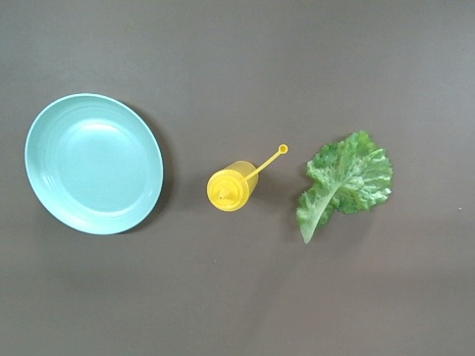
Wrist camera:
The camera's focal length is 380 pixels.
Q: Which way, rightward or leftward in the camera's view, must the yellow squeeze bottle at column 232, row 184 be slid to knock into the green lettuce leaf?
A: rightward
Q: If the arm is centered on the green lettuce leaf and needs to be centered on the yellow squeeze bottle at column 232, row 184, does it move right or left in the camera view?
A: left
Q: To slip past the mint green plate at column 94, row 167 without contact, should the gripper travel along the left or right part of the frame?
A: right
